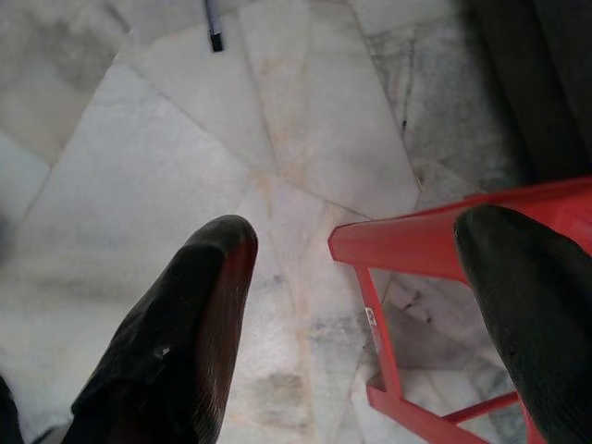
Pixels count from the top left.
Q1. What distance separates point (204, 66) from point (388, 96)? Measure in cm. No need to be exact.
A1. It's about 36 centimeters.

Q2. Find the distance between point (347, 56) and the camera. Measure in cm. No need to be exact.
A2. Roughly 74 centimeters from the viewpoint.

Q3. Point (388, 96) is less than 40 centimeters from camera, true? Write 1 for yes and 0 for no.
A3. 0

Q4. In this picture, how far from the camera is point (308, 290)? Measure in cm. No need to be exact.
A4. Close to 68 centimeters.

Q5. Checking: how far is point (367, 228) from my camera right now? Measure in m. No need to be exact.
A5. Estimated at 0.57 meters.

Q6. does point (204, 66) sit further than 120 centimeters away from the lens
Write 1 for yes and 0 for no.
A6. 0

